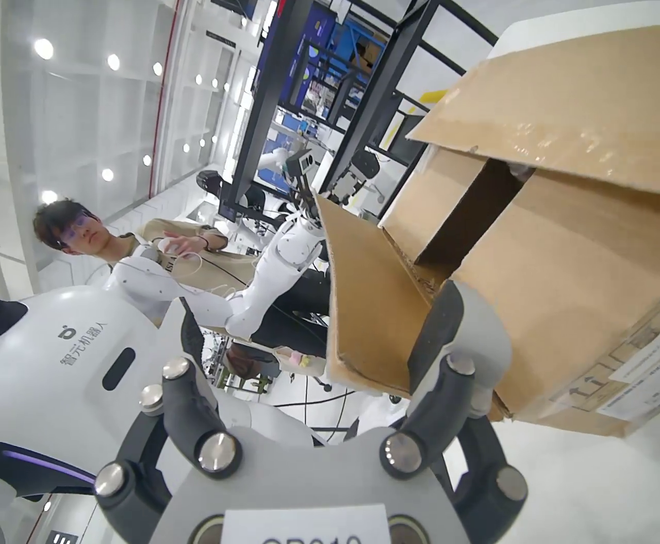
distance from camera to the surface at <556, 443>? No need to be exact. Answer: The distance from the camera to the surface at <556, 443> is 224 millimeters.
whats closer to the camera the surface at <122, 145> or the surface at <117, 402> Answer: Measured from the camera, the closer of the surface at <122, 145> and the surface at <117, 402> is the surface at <117, 402>.
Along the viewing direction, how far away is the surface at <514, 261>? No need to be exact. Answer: The range from the camera to the surface at <514, 261> is 158 millimeters.
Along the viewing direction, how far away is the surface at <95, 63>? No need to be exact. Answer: The camera is separated from the surface at <95, 63> by 3141 millimeters.
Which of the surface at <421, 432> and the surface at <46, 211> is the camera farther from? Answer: Checking the surface at <421, 432> against the surface at <46, 211>, the farther from the camera turns out to be the surface at <46, 211>.
